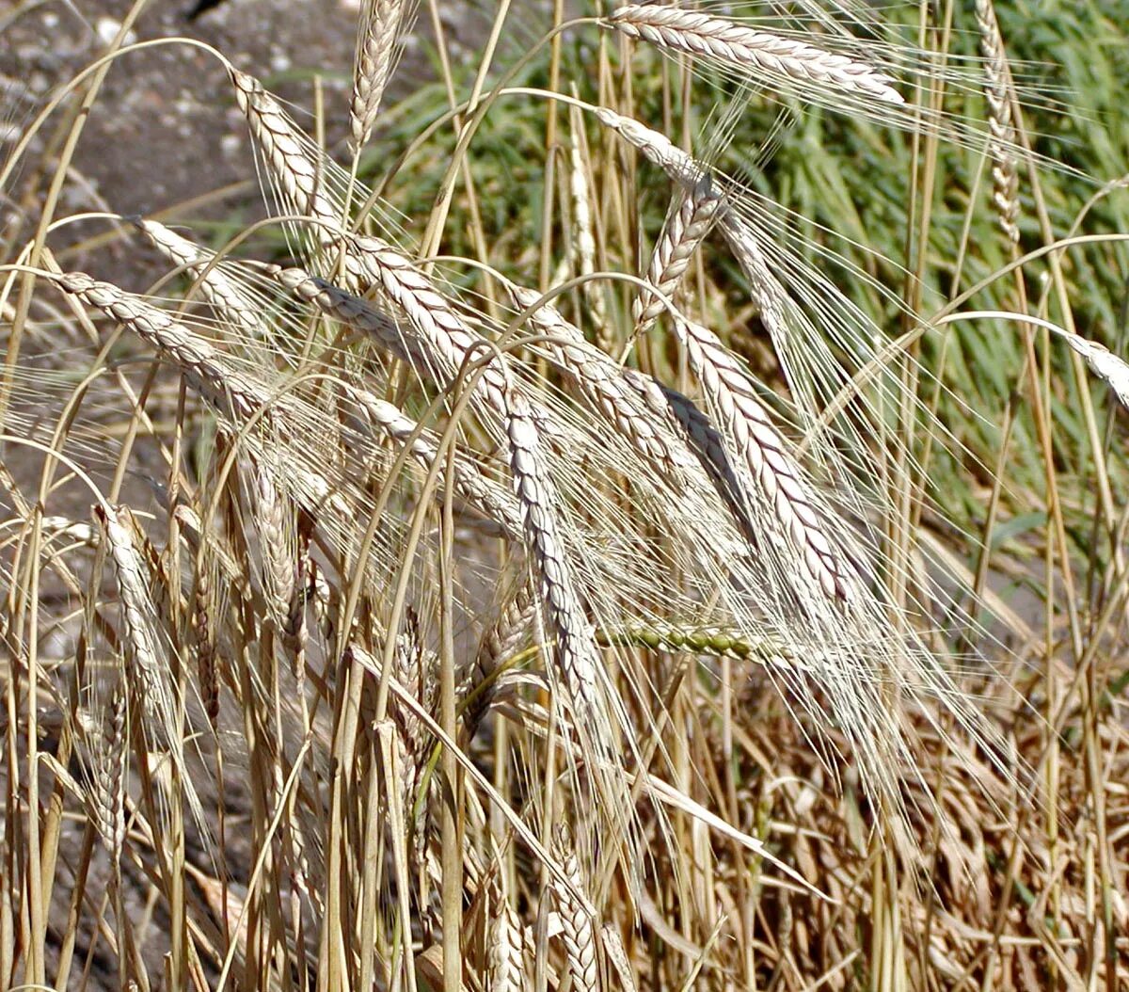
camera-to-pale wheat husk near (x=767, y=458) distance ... 57 cm
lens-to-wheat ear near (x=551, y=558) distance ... 56 cm
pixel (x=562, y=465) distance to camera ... 62 cm
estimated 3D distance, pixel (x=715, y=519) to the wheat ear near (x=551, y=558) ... 7 cm
